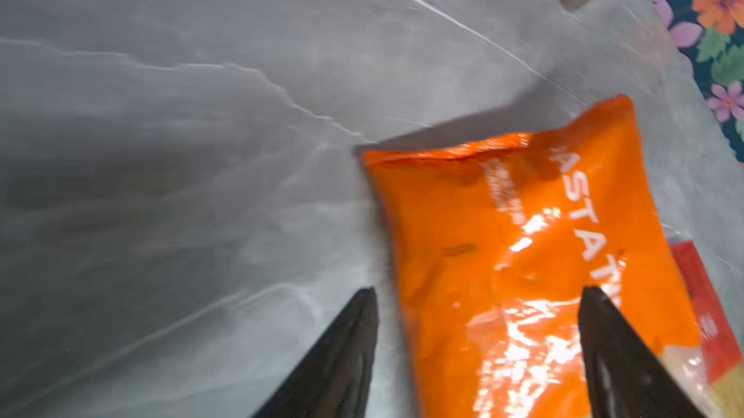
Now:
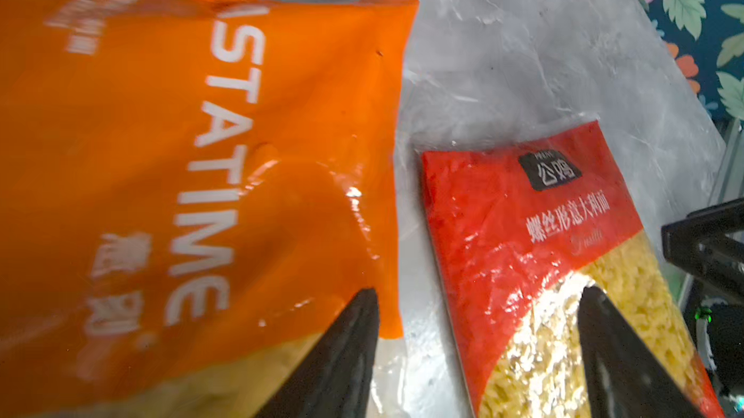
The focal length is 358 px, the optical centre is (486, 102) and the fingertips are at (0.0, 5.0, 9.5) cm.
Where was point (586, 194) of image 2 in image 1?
[700, 315]
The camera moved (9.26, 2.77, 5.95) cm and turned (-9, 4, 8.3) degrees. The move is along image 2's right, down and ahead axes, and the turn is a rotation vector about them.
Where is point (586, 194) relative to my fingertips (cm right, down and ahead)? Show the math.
In image 1: (700, 315)
Lens distortion: small
With the camera's turn undone = (700, 315) rotated by (9, -4, -8.3) degrees = (676, 212)
Disparity in x = 676 - 586 = 90 px
Pixels from centre = 676 - 486 = 190 px
Depth = (focal length * move right - pixels from centre * move ahead) / disparity = (358 * 9.26 - 190 * 5.95) / 90 = (3315.08 - 1130.5) / 90 = 2184.58 / 90 = 24.3 cm
Right of the camera: about 6.8 cm
Down from the camera: about 5.9 cm
Offset = (right, down, depth) - fingertips = (6.8, 5.9, 24.3) - (0.0, 5.0, 9.5) = (6.8, 0.9, 14.8) cm
Between the fingers? no
